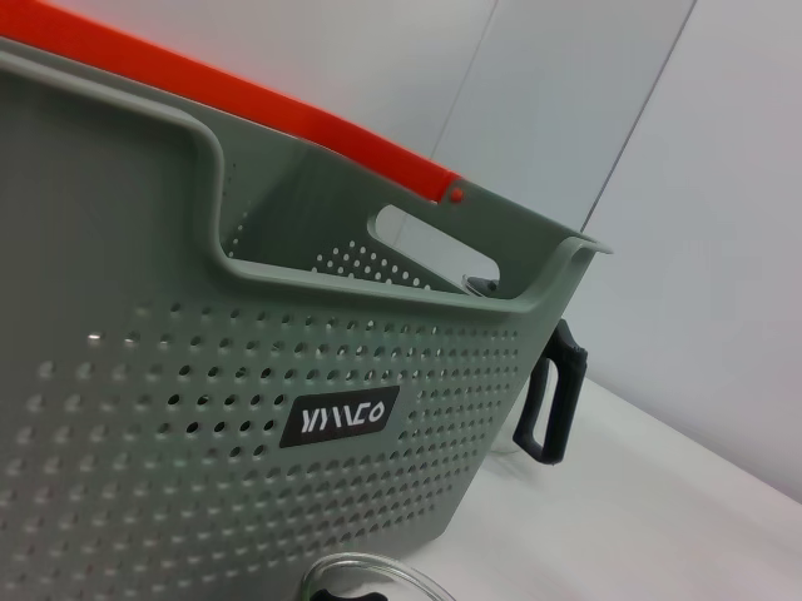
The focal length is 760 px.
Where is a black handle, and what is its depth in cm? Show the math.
Location: (569, 357)
Edges: (535, 458), (571, 333)
Size in the image = √((571 - 535)² + (458 - 333)²) = 130 px
Physical size ≈ 10.0 cm
Distance = focal length × physical size / size in the image = 760 × 10.0 / 130 = 58.5 cm
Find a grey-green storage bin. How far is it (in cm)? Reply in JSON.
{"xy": [232, 412], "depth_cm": 25.3}
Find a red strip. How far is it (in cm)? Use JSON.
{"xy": [43, 25], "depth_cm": 40.2}
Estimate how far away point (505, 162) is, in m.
0.771
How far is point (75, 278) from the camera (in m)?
0.196
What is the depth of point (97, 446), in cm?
22.4
